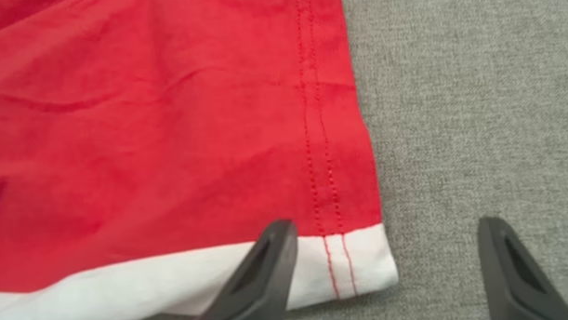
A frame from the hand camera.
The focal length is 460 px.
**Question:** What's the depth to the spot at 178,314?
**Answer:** 0.132 metres.

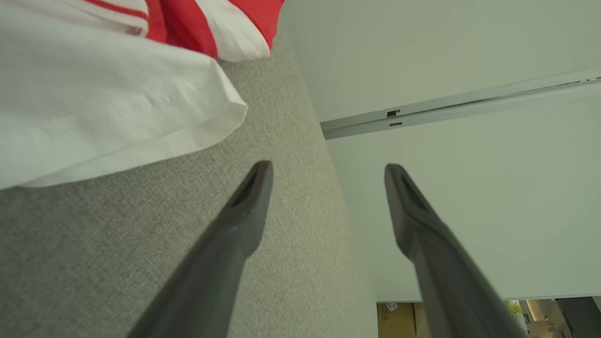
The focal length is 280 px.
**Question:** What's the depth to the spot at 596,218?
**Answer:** 0.685 metres.

